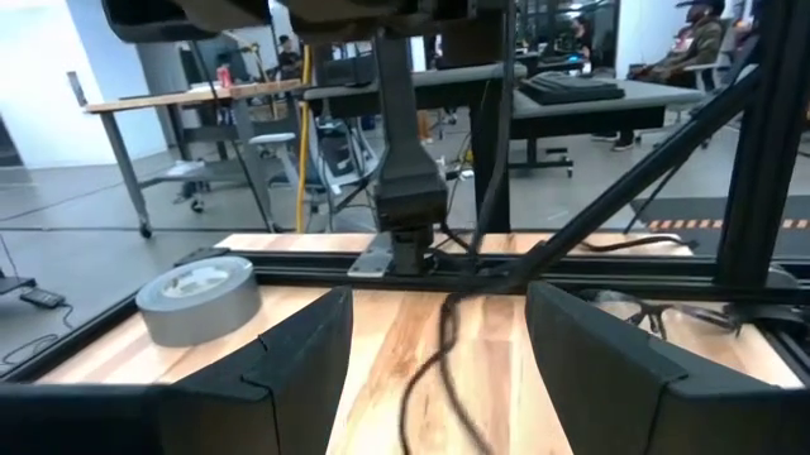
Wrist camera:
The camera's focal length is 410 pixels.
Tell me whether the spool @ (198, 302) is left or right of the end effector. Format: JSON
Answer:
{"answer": "left"}
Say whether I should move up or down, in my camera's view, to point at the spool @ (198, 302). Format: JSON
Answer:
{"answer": "down"}
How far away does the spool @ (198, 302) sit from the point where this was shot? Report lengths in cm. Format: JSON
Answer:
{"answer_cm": 46.1}
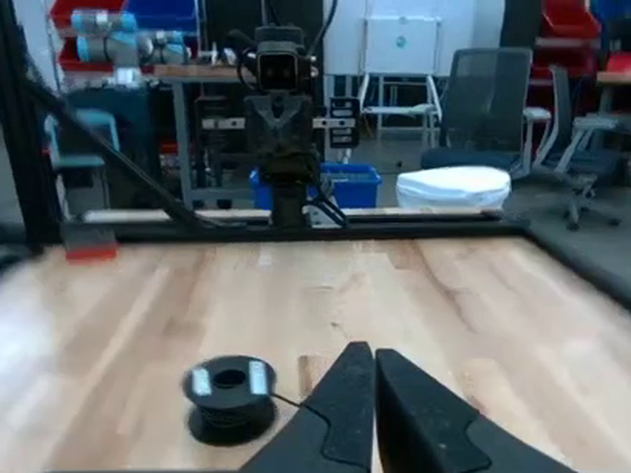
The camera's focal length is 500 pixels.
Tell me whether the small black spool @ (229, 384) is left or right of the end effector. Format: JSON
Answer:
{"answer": "left"}
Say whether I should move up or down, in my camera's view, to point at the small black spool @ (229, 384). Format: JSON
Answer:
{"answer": "down"}
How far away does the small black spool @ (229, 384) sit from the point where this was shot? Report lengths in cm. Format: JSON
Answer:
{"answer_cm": 37.1}
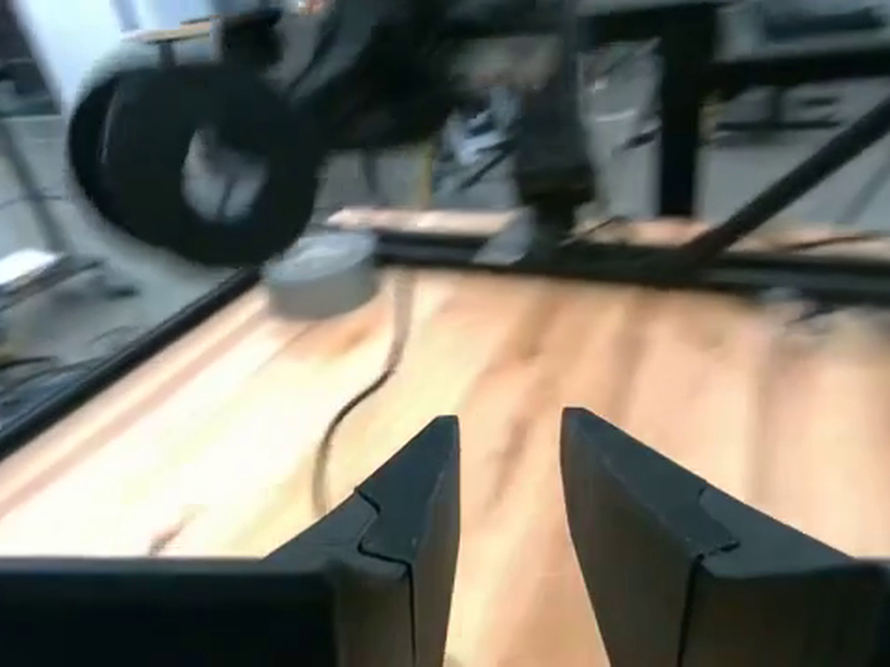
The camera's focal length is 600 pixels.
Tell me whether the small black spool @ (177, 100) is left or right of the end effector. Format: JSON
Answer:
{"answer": "left"}
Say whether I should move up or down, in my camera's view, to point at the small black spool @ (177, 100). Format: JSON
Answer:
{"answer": "up"}
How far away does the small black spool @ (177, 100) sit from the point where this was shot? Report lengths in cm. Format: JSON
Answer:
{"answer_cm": 16.3}
